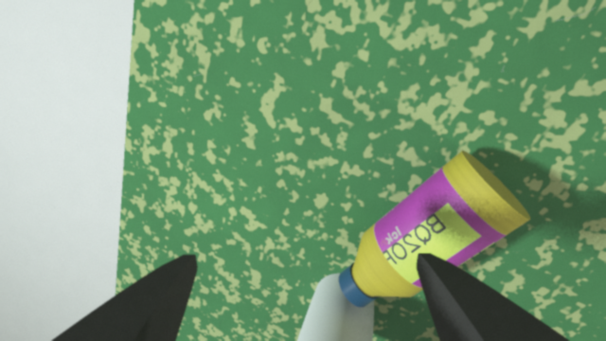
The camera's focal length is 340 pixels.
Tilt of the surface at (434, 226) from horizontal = 28°
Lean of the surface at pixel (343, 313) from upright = 1°
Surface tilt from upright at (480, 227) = 84°
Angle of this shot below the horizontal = 63°
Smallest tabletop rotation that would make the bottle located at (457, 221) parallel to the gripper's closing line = 51°
